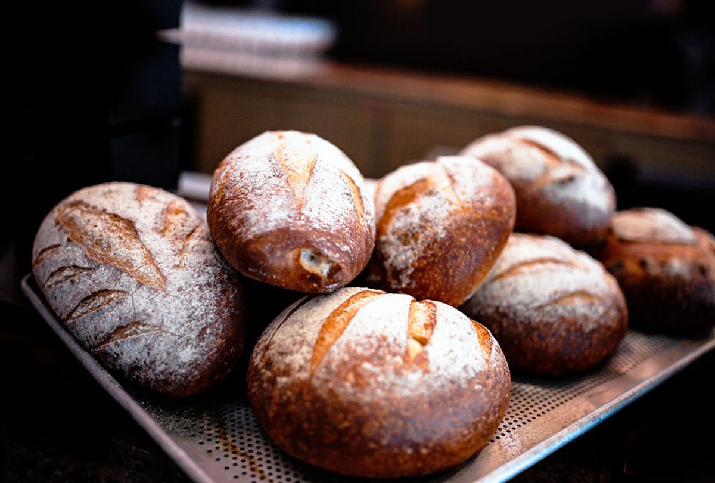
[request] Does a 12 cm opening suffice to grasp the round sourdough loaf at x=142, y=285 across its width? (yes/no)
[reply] No
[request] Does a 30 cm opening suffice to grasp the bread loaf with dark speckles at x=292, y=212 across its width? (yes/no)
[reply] Yes
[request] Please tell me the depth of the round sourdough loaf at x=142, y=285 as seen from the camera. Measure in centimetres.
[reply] 76.0 cm
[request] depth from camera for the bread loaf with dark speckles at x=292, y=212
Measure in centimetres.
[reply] 73.5 cm
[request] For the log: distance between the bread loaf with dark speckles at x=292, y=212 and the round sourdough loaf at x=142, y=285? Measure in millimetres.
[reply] 140 mm
